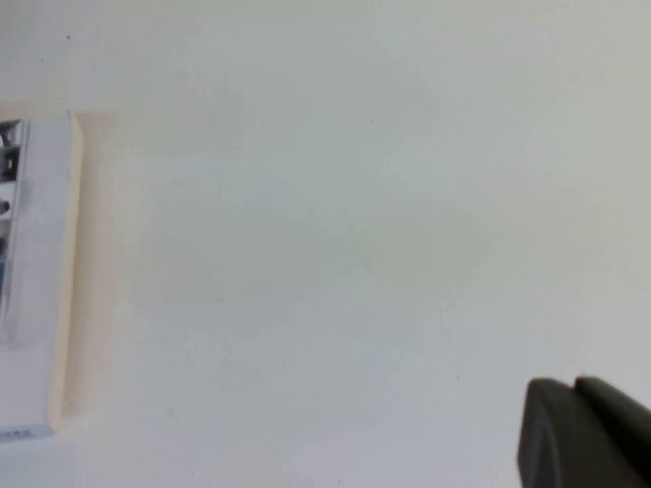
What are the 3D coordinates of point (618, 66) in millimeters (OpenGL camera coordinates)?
(206, 126, -422)

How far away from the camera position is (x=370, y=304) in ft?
1.134

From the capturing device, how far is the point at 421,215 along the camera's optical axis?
1.216 ft

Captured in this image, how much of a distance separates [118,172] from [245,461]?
0.198m

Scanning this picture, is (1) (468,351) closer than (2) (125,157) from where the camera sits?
Yes

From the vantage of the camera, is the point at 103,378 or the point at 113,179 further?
the point at 113,179

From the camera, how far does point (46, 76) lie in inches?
16.95

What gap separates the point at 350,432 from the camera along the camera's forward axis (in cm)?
31.5

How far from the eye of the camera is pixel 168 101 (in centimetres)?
41.6

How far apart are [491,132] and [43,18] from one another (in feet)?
1.099

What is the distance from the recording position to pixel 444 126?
0.400 metres

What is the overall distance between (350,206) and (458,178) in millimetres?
70

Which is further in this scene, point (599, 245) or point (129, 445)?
point (599, 245)

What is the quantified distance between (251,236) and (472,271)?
13.1cm

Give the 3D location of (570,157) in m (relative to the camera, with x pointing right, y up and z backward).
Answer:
(0.160, 0.059, -0.389)

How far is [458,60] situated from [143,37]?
22.4 centimetres

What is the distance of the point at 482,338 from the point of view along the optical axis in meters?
0.338

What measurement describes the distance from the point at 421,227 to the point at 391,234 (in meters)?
0.019

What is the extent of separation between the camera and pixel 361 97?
41.2cm

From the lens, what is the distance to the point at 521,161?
15.26 inches

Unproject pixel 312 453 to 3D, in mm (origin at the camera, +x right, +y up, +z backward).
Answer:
(-2, -103, -310)
